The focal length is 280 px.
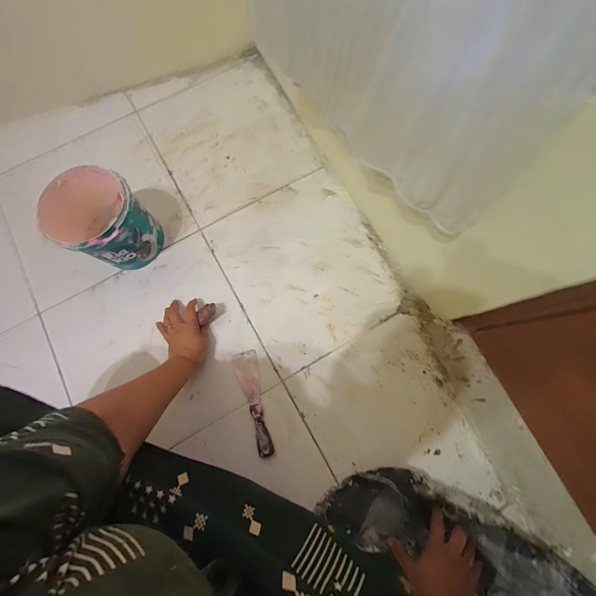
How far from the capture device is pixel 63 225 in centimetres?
55.4

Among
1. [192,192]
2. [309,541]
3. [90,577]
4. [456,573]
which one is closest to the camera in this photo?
[90,577]

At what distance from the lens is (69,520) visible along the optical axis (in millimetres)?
207

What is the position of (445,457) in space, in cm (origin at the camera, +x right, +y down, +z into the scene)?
(28.2, 30.4, 52.6)

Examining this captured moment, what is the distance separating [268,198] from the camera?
2.160 feet

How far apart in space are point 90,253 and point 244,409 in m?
0.413

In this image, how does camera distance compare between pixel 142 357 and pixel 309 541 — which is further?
pixel 142 357

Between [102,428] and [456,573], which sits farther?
[456,573]

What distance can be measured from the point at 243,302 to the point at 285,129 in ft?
1.537

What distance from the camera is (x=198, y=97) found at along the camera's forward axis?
73.3cm

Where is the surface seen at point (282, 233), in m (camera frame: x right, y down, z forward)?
(-0.035, -0.147, 0.632)

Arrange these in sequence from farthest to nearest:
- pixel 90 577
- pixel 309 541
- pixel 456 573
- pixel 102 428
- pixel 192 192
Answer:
pixel 192 192
pixel 456 573
pixel 309 541
pixel 102 428
pixel 90 577

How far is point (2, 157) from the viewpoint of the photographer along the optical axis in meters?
0.678

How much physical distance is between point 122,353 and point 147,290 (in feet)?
0.464

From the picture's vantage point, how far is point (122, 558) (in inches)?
7.78

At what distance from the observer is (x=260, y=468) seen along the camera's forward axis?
1.673 ft

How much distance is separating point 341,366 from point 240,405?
0.215m

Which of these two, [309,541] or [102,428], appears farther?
[309,541]

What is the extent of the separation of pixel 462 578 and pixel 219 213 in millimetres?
803

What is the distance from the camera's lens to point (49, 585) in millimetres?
164

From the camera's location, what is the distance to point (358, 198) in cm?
65.5

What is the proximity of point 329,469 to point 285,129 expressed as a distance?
78.8cm

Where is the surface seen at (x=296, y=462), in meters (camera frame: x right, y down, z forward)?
(-0.003, 0.308, 0.518)
